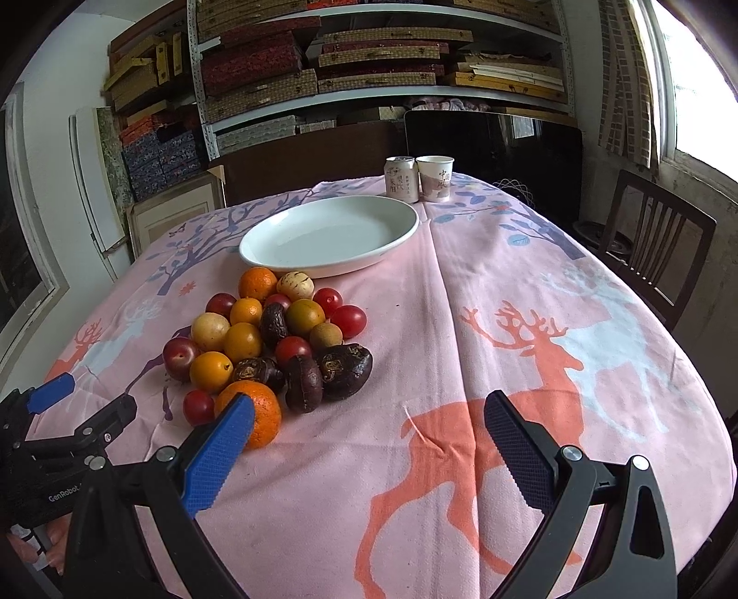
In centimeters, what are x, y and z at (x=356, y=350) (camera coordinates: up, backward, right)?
(-2.7, -21.2, -1.1)

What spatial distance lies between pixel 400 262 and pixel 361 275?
53mm

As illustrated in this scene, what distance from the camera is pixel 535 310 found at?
9.80 inches

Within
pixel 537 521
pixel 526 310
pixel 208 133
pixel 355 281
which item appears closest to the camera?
pixel 537 521

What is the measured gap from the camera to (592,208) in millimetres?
1135

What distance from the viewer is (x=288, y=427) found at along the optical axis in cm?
18.6

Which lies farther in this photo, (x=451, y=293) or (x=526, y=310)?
(x=451, y=293)

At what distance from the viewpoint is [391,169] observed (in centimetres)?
47.8

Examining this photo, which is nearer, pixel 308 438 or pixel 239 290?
pixel 308 438

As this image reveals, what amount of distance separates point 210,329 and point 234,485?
0.14m

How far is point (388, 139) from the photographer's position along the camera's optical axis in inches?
43.47

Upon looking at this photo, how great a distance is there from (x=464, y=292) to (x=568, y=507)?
251 mm

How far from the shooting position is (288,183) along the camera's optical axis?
46.31 inches

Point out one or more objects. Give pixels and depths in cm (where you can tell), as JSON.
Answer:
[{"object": "paper cup", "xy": [435, 178], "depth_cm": 47.6}, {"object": "empty white plate", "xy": [329, 235], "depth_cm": 42.6}, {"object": "drink can", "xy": [400, 178], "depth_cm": 48.1}, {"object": "wooden chair", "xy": [654, 244]}]

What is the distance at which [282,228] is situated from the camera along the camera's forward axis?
0.45 m

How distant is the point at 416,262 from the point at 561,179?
1.35 m

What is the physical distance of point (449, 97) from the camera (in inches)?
41.45

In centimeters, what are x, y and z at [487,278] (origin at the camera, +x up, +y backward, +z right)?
(3.9, -29.4, 12.9)
